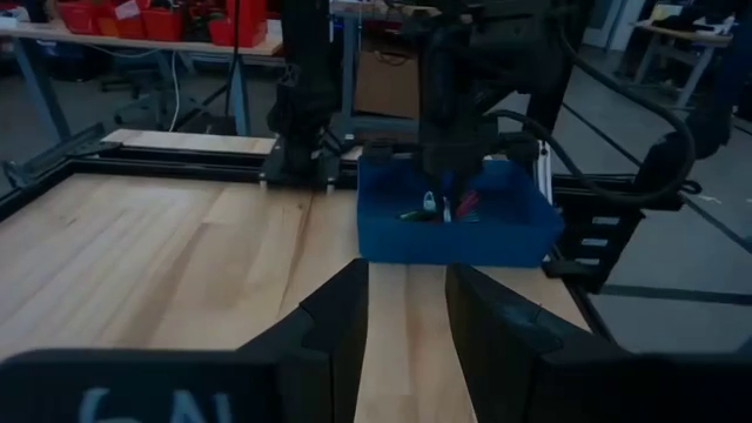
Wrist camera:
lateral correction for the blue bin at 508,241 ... right
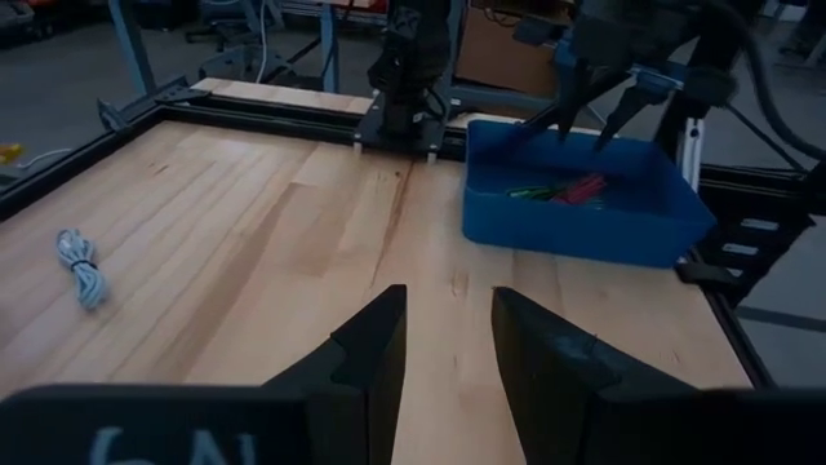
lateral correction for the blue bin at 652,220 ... right
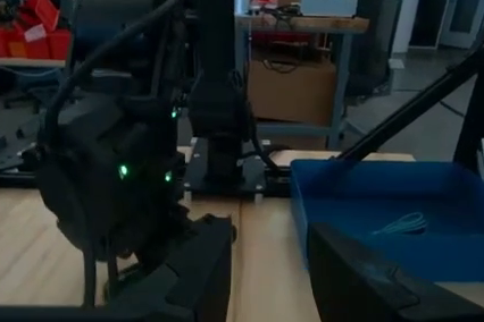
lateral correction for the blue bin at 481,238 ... right
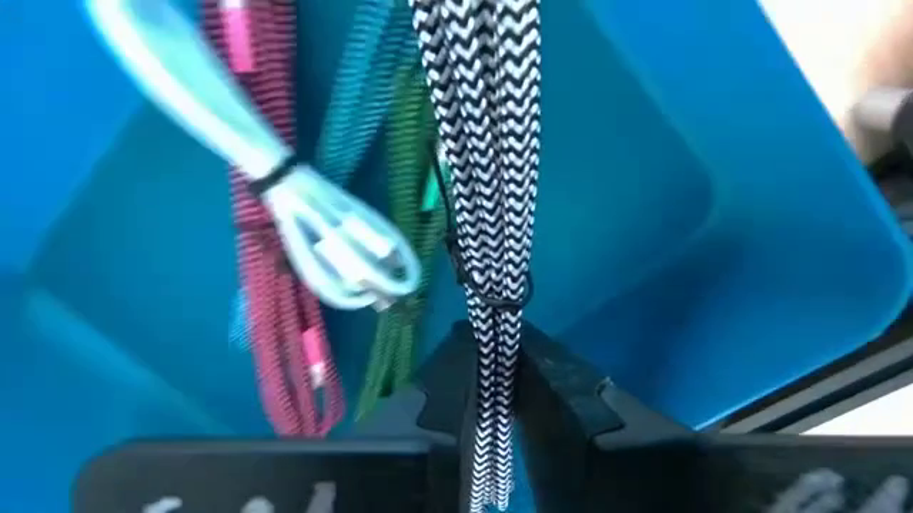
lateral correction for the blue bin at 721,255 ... right
